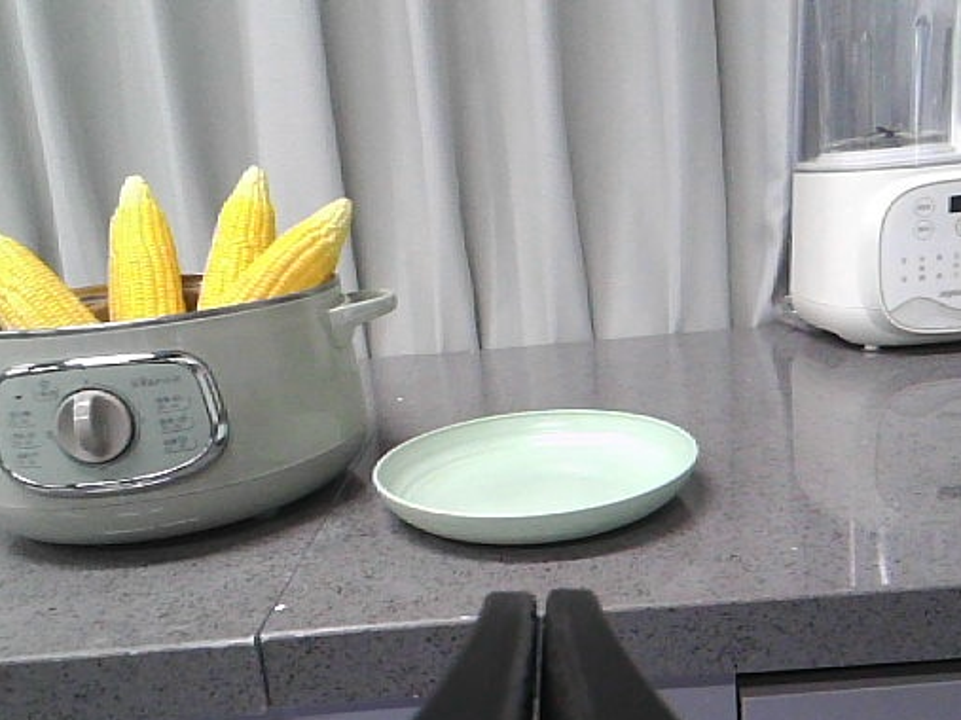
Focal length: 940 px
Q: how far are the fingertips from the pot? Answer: 44.0 centimetres
